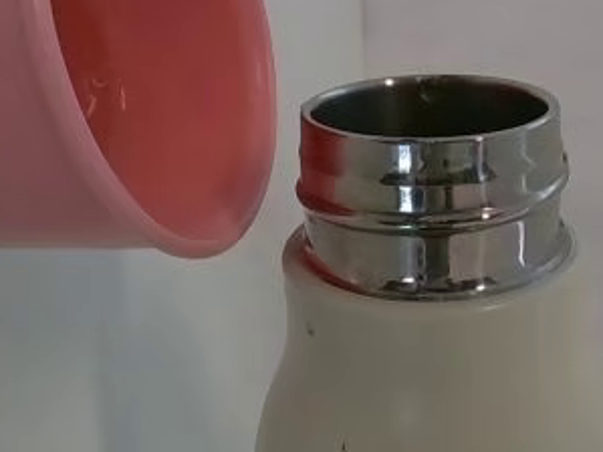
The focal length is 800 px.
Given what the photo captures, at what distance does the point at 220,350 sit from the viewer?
0.967ft

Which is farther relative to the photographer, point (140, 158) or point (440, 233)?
point (140, 158)

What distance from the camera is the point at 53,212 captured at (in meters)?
0.111

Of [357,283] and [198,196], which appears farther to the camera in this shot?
[198,196]

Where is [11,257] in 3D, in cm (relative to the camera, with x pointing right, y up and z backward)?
(-7.0, -0.8, -20.5)

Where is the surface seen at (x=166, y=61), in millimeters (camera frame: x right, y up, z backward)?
(-24, 30, -152)

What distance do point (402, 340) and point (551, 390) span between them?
2.6cm

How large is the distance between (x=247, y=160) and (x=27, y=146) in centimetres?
4.9

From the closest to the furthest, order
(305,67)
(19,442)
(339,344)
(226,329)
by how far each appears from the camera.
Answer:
(339,344)
(19,442)
(226,329)
(305,67)

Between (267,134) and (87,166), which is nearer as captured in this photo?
(87,166)

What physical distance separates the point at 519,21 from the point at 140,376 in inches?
13.09

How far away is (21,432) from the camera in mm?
199

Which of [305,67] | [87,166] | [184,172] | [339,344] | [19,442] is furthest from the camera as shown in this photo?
[305,67]

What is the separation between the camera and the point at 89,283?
23.1 centimetres

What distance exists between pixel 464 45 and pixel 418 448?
40.0cm

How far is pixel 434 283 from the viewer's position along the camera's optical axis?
0.114m

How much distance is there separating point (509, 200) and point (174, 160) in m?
0.065

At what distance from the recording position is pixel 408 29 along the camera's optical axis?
0.499 metres

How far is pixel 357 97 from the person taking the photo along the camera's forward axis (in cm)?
14.0

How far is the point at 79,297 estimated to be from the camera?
0.226 meters

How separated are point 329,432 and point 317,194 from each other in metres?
0.038

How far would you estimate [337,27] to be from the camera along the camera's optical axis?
0.459 metres

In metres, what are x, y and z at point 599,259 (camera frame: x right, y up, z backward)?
(0.172, -0.019, -0.440)
